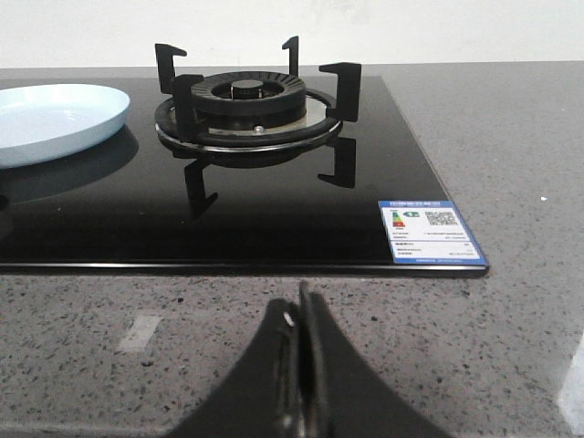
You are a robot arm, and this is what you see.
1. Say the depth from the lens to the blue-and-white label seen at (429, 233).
approx. 25.4 centimeters
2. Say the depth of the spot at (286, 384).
approx. 7.6 centimeters
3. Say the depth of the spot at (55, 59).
approx. 68.8 centimeters
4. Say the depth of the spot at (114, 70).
approx. 66.8 centimeters
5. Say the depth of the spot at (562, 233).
approx. 26.6 centimeters
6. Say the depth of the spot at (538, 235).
approx. 26.3 centimeters
